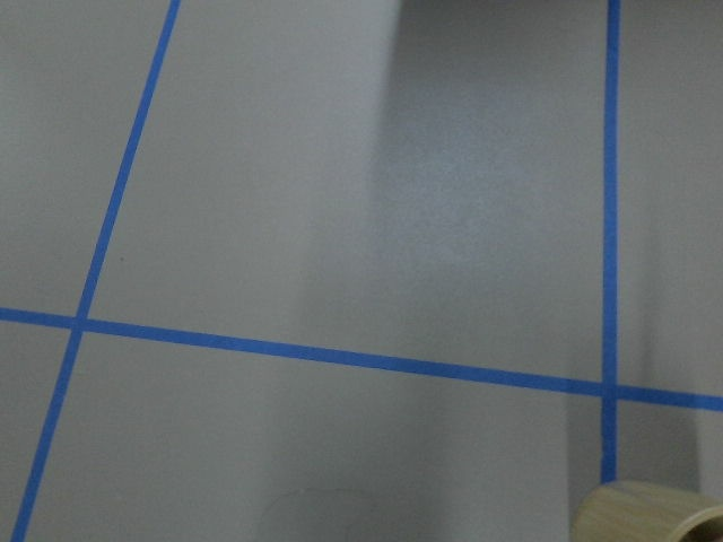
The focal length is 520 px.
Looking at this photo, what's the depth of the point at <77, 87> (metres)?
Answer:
Around 0.48 m
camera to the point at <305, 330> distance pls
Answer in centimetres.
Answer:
Around 39 cm
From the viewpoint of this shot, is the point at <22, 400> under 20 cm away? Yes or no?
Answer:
No
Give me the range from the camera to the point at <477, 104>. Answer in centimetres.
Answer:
Around 43 cm
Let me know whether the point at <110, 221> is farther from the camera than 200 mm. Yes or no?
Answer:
Yes
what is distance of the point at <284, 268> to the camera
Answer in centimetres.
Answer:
Around 41 cm
